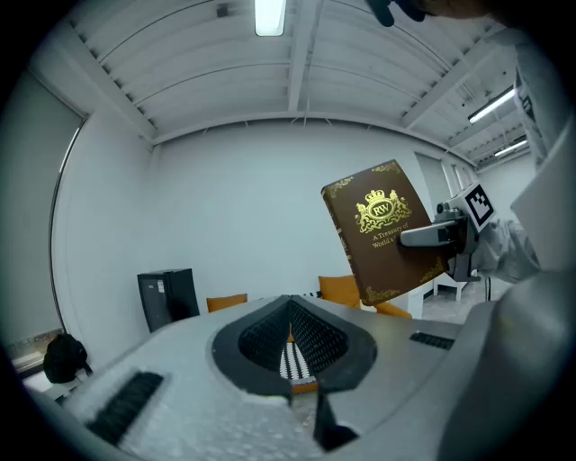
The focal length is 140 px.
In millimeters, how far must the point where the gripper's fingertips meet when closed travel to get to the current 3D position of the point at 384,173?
245

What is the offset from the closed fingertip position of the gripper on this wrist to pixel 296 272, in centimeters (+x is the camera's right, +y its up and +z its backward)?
(8.5, -35.6, -119.1)

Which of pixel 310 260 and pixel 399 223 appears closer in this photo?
pixel 399 223

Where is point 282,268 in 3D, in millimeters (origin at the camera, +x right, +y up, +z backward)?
(-48, -370, -1294)

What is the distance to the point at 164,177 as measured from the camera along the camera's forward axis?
1279 mm

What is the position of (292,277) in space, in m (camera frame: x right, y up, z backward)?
(0.057, -0.462, -1.293)

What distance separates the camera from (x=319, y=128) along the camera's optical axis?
1.47 metres

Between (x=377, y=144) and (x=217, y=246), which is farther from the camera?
(x=377, y=144)

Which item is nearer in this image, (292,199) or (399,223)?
(399,223)

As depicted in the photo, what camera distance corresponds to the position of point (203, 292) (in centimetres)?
121.5

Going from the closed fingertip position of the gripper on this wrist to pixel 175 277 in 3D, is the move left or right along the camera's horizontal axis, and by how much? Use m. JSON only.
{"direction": "left", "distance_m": 0.967}

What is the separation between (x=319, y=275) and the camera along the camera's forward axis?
1.31m

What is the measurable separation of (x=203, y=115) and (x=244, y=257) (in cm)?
172.7

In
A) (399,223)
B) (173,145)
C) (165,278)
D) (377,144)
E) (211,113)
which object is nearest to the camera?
(399,223)

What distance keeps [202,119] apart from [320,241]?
1.95 metres

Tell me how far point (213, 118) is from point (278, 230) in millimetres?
1506

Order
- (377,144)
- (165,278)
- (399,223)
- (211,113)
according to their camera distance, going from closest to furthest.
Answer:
(399,223) < (165,278) < (211,113) < (377,144)

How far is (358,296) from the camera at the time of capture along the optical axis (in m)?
1.12

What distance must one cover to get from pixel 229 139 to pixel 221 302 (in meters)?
1.79

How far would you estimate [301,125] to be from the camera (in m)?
1.46

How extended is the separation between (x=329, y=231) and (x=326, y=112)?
141.6cm

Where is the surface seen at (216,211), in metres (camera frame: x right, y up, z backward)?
(-0.727, 0.203, -1.301)

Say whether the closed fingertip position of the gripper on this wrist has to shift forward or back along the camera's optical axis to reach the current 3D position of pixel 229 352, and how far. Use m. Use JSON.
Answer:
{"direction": "back", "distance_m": 0.068}

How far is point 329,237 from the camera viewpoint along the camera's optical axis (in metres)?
1.36

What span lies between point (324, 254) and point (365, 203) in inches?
46.94

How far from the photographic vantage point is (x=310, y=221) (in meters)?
1.36

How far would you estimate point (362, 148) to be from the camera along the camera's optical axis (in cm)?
149.3
